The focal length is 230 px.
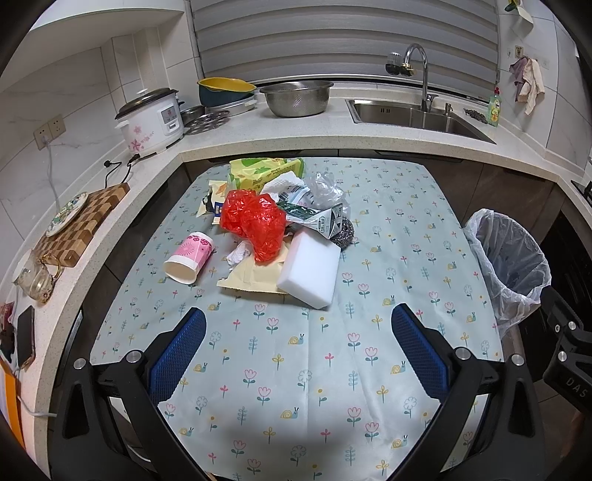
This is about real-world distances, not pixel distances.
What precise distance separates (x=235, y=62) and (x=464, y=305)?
1.322m

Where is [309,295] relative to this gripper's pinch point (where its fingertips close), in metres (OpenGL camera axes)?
(0.016, -0.035, -0.150)

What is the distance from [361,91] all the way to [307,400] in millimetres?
1185

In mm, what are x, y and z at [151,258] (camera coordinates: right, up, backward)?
(-312, -40, -416)

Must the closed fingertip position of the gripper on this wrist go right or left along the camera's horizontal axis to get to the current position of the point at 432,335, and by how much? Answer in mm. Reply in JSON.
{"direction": "right", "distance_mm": 58}

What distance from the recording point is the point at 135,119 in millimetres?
548

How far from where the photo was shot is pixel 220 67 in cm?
90.1

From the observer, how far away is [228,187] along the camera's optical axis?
40.5 cm

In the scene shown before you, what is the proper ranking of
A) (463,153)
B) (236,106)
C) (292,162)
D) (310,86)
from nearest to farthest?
(292,162) < (463,153) < (310,86) < (236,106)

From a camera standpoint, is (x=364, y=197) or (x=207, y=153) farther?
(x=207, y=153)

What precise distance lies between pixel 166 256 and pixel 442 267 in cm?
51.7

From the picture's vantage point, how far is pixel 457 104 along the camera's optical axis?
833 millimetres

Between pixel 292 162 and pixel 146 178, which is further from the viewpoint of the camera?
pixel 146 178

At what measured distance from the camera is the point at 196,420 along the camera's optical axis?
198 millimetres

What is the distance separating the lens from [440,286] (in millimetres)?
294

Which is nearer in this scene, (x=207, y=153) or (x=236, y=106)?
(x=207, y=153)

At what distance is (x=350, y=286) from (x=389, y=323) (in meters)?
0.081

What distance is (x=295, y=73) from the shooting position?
92.8 centimetres

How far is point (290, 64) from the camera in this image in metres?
0.888

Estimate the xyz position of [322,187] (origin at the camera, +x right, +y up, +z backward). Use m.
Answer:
(0.041, 0.084, -0.352)

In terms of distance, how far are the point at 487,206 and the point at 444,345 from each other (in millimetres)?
912

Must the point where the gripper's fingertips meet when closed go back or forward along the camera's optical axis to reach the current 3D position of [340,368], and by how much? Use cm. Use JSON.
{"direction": "forward", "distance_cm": 11.0}

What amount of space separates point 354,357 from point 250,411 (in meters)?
0.144

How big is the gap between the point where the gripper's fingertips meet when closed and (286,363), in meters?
0.171

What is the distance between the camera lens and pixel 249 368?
0.252 m

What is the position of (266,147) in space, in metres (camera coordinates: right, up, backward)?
(-0.087, 0.266, -0.613)

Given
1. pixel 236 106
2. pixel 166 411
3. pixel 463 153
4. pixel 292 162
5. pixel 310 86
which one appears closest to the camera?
pixel 166 411
